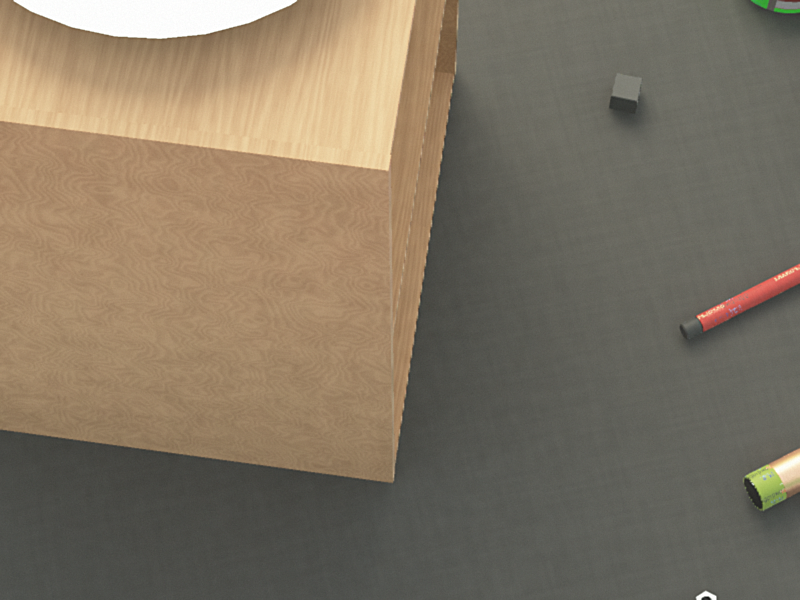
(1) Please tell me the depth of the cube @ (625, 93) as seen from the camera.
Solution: 165 centimeters.
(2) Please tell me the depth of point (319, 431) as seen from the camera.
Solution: 147 centimeters.
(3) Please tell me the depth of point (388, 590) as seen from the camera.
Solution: 152 centimeters.
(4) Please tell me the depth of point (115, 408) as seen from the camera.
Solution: 149 centimeters.
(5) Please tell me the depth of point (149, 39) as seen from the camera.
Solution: 114 centimeters.
